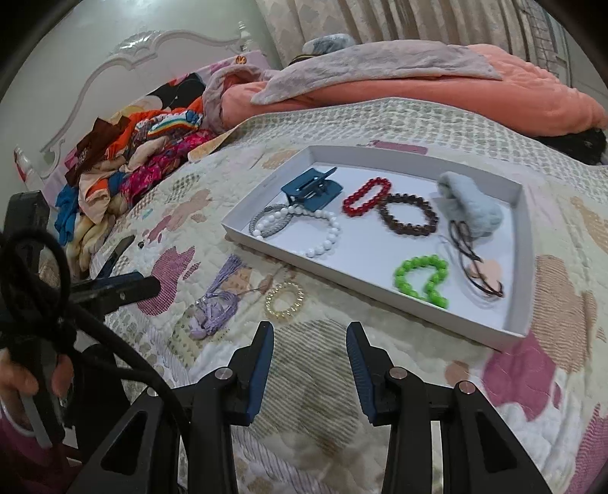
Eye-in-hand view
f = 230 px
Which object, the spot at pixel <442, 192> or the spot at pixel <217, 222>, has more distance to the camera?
the spot at pixel <217, 222>

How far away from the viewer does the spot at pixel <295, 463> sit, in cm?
approximately 12.6 centimeters

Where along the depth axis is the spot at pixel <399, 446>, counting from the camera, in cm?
approximately 4.6 centimeters

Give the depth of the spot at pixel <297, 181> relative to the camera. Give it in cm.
approximately 29.4 centimeters

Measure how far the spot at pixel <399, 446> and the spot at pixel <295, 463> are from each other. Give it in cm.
approximately 12.6 centimeters

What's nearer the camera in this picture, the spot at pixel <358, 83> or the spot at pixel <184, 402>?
the spot at pixel <184, 402>

